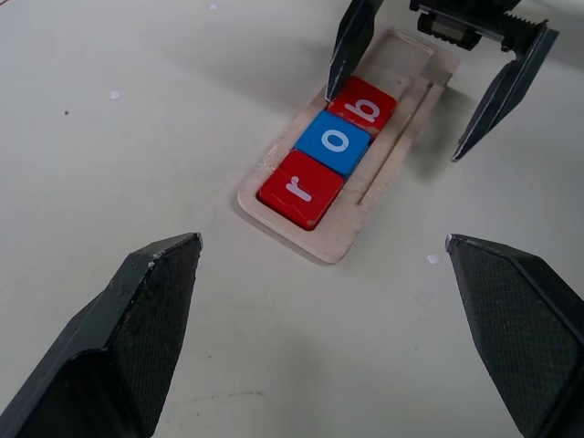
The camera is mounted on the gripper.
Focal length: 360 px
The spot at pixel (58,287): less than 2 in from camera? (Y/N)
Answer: N.
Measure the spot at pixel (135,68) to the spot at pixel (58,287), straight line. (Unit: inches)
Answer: 4.8 in.
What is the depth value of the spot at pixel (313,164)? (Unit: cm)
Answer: 17.5 cm.
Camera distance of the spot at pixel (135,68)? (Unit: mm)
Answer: 196 mm.
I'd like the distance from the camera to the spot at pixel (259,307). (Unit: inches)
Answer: 5.9 in.
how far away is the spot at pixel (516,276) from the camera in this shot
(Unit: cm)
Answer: 7.3 cm.
